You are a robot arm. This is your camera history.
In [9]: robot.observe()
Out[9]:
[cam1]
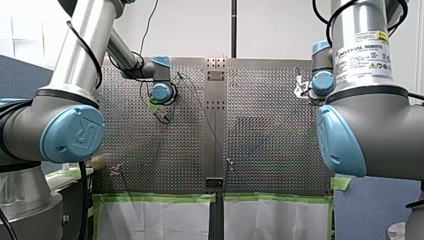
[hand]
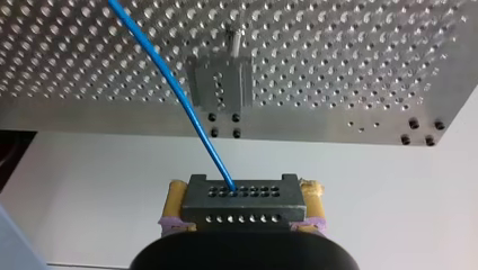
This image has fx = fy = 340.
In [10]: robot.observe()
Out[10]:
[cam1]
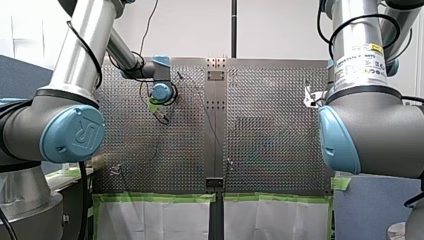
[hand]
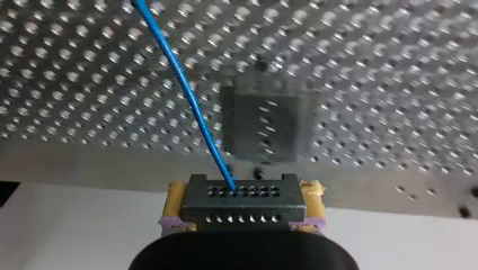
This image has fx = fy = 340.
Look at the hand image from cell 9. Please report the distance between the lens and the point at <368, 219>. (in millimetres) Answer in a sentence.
The camera sees the point at <368, 219> at a depth of 824 mm.
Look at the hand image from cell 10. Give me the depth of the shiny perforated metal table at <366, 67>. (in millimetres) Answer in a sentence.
The shiny perforated metal table at <366, 67> is at a depth of 257 mm.
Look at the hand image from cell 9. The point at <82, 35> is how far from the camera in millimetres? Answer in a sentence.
The depth of the point at <82, 35> is 341 mm.
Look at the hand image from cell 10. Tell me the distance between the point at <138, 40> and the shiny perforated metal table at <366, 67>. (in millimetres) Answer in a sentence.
In the real scene, the point at <138, 40> and the shiny perforated metal table at <366, 67> are separated by 173 mm, point to point.
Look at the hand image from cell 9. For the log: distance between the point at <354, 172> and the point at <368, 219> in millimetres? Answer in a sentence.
The straight-line distance between the point at <354, 172> and the point at <368, 219> is 133 mm.
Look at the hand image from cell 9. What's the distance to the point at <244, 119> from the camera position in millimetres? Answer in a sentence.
The point at <244, 119> appears at a camera distance of 417 mm.
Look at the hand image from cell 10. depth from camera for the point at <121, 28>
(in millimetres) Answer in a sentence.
From where the picture was taken, the point at <121, 28> is about 252 mm away.
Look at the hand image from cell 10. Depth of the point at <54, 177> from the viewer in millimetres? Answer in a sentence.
The z-distance from the camera to the point at <54, 177> is 366 mm.
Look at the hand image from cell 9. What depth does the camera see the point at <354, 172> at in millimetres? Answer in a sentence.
The distance between the lens and the point at <354, 172> is 902 mm.
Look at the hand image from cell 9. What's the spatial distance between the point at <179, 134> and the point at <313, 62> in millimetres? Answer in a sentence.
A string stretched from the point at <179, 134> to the point at <313, 62> would measure 197 mm.
